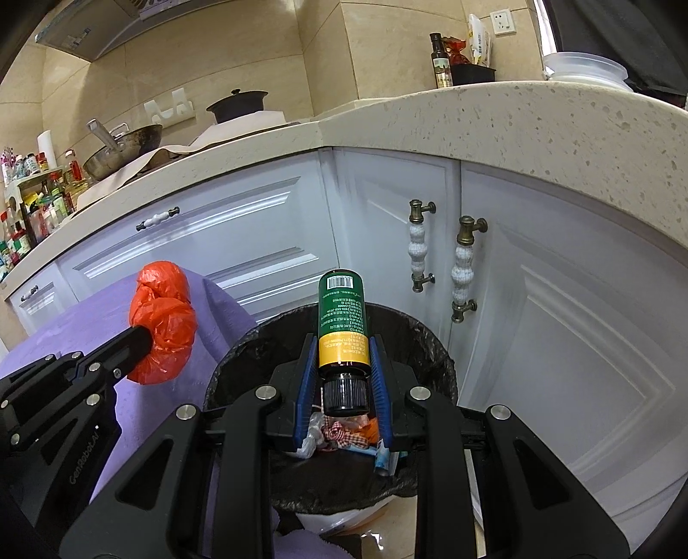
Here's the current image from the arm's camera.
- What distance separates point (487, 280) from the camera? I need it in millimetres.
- 237 millimetres
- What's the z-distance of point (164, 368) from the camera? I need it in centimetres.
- 12 centimetres
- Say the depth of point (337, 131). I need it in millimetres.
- 422 millimetres
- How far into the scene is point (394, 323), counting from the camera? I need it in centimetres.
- 33 centimetres
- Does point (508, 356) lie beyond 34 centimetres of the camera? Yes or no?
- no
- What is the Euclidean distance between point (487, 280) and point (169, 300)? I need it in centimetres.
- 27 centimetres
